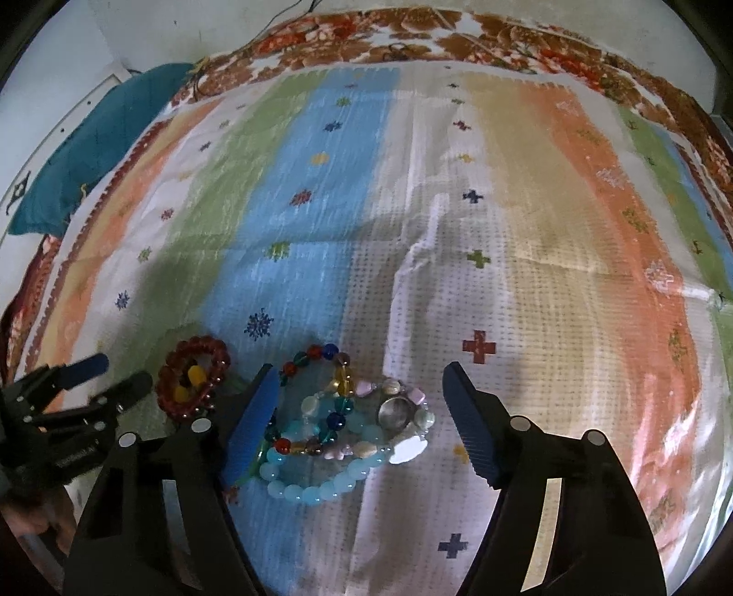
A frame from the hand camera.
Please tell me the depth of point column 369, row 438 as seen from the camera. 135 mm
For point column 362, row 157 and point column 542, row 383, whose distance to the camera is larger? Point column 362, row 157
Tell me the distance between the camera and point column 215, row 103. 403 mm
Am I right that point column 174, row 405 is closer to the camera than point column 505, row 102, or not? Yes or no? Yes
What depth does the camera see point column 580, row 246 at? 165 mm
Estimate, in the real 3D scene, the distance from point column 215, row 103 to point column 580, row 246. 629 mm
